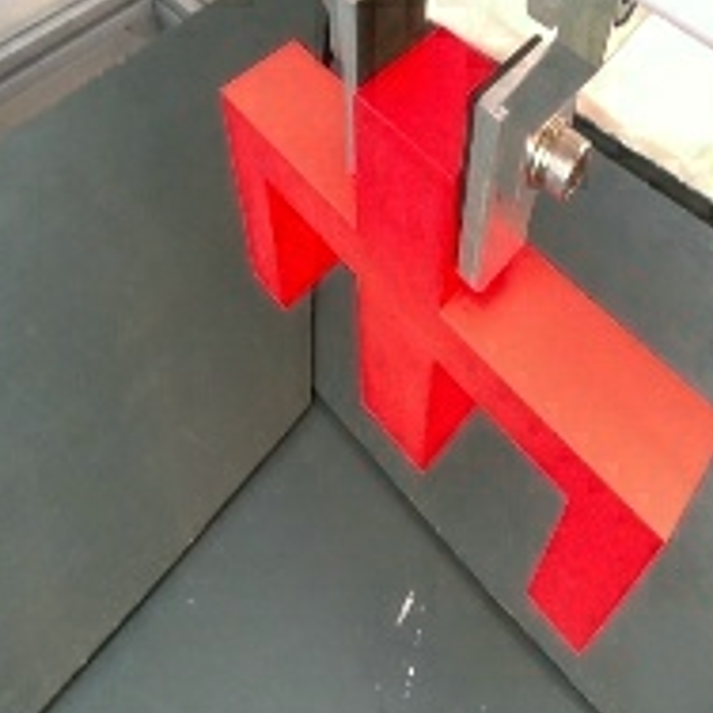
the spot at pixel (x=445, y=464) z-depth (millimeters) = 375
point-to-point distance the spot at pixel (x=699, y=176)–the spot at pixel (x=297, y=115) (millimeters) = 241
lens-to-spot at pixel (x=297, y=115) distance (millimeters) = 186
